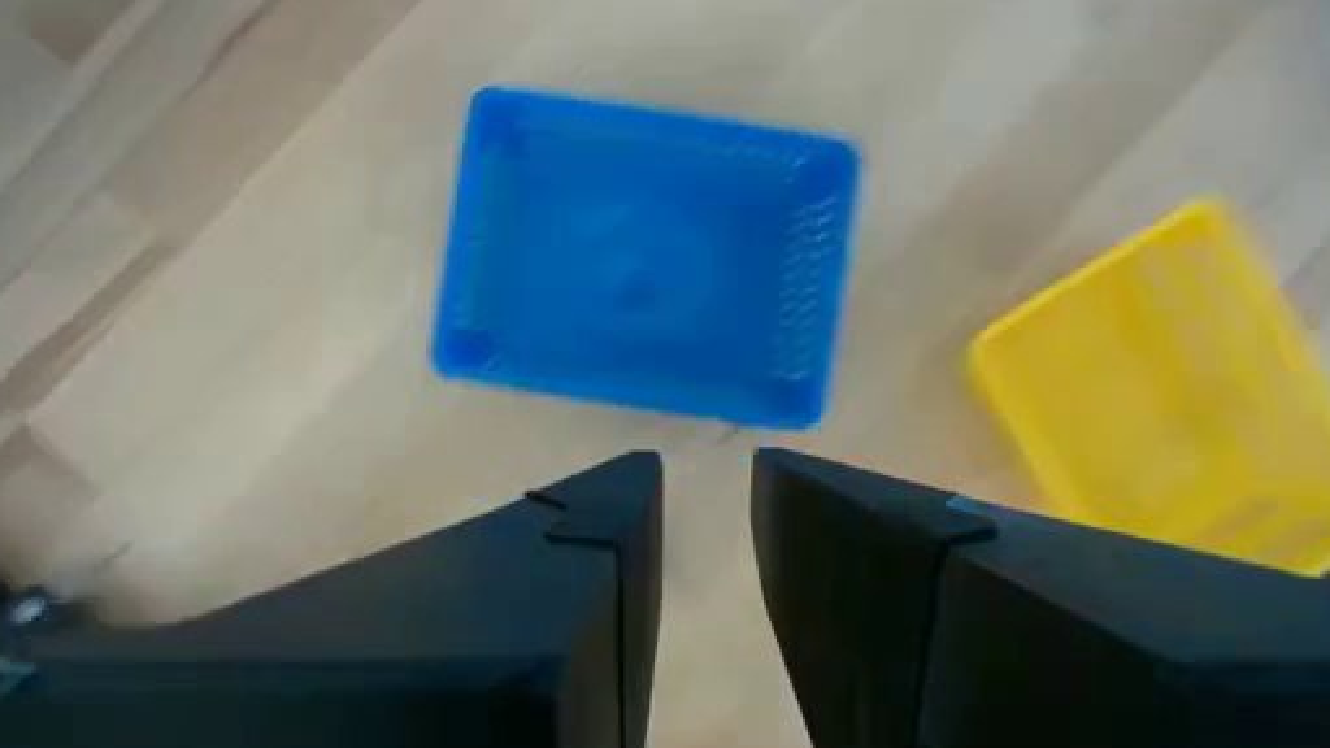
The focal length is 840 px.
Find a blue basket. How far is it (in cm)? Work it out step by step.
Pixel: (650, 237)
Edges: (450, 227), (840, 288)
Size in the image = √((840 - 450)² + (288 - 227)²) = 395 px
Physical size ≈ 16.9 cm
Distance from the camera = focal length × physical size / size in the image = 840 × 16.9 / 395 = 35.9 cm
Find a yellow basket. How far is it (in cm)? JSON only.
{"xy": [1152, 377], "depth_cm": 39.6}
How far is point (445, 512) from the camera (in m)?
0.39
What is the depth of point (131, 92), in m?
0.38
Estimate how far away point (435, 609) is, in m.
0.05
